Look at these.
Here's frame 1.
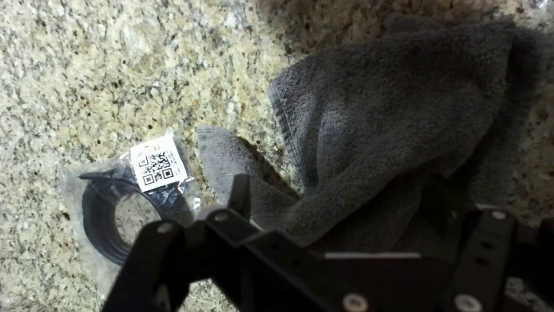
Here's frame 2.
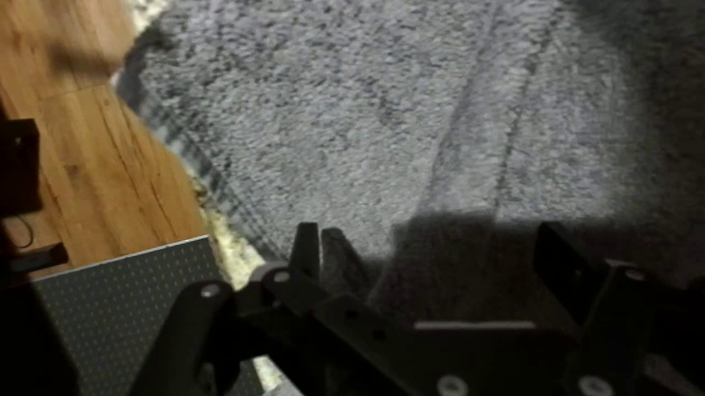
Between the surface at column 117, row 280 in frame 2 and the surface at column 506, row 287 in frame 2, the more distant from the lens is the surface at column 117, row 280 in frame 2.
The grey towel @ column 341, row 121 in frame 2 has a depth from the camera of 17.6 cm.
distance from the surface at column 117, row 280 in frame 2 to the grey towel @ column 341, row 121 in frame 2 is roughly 120.2 cm
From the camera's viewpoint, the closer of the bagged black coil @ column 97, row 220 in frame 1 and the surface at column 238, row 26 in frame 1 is the surface at column 238, row 26 in frame 1.
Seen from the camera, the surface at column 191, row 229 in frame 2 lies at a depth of 115.9 cm.
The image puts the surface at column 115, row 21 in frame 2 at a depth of 98.4 cm.
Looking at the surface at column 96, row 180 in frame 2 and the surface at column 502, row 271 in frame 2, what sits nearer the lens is the surface at column 502, row 271 in frame 2.
